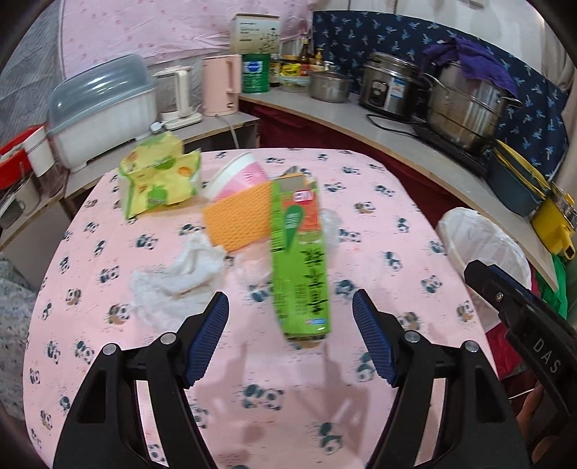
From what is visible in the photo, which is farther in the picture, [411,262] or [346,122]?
[346,122]

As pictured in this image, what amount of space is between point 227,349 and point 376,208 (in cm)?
30.4

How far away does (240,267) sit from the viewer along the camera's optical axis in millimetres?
256

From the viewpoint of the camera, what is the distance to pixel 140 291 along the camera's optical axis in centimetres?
20.1

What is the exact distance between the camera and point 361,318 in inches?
3.99

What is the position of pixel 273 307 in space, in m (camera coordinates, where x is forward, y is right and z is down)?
(0.224, -0.016, 0.077)

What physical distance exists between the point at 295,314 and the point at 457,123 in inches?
27.65

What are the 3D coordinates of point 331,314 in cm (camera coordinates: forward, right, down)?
(22.3, 4.5, 8.5)

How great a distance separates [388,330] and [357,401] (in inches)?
5.58

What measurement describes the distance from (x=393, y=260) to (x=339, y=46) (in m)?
1.24

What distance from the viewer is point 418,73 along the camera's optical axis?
568 mm

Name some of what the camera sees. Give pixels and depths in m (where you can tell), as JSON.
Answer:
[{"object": "white bag", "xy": [483, 245]}, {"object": "green drink carton", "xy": [301, 267], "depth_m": 0.211}, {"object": "crumpled yellow-green wrapper", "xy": [159, 177], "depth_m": 0.289}, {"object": "crumpled white tissue", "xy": [180, 280], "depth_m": 0.198}]

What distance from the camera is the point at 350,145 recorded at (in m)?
0.57

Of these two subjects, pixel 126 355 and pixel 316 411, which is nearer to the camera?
pixel 126 355

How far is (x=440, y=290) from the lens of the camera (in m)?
0.24

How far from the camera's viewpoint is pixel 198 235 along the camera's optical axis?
246mm

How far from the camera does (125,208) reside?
293 millimetres

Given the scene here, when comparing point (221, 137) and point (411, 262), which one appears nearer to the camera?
point (411, 262)
